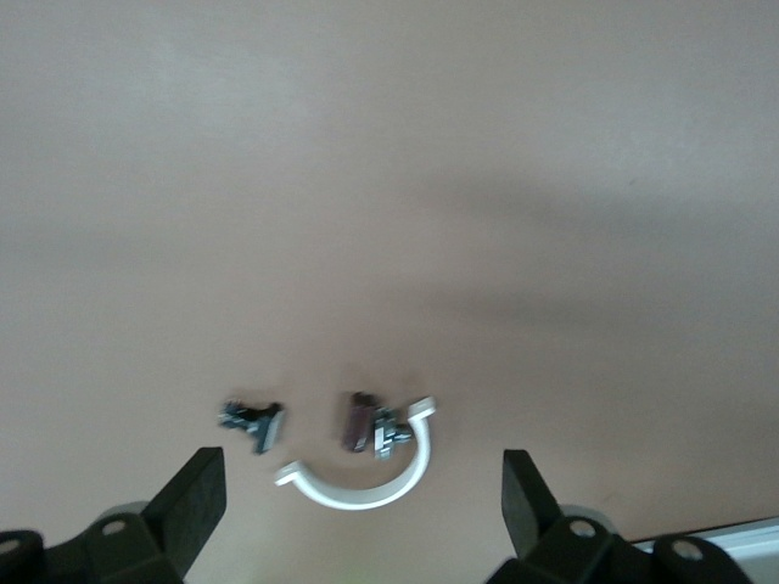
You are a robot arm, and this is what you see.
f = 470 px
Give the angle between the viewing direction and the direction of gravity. 18°.
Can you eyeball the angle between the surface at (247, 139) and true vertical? 90°.
